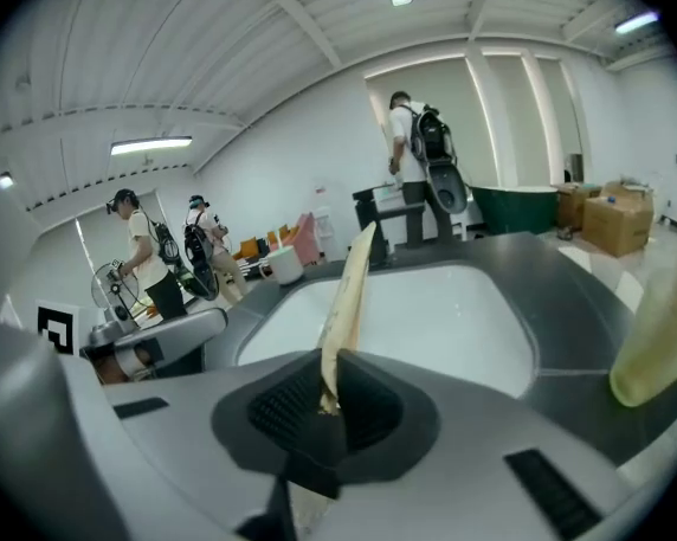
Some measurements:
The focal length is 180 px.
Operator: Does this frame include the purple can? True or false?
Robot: False
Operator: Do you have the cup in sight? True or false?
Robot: True
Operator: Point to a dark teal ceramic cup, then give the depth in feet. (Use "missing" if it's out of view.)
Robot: missing
